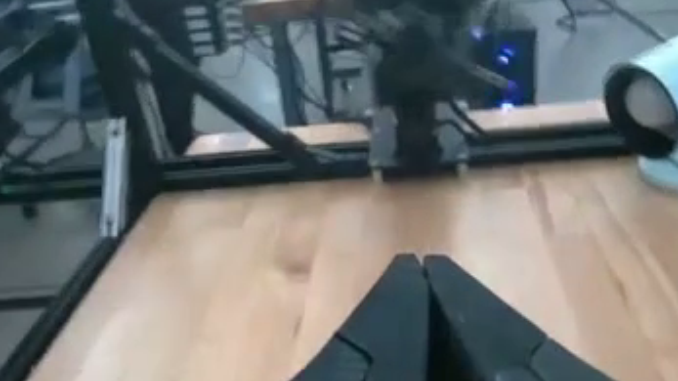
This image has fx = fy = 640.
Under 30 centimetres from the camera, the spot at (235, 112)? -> no
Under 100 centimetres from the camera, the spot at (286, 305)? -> yes
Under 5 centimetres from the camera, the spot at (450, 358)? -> no
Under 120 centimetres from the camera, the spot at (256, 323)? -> yes
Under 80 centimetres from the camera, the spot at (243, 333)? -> yes
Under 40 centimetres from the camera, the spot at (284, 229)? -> no
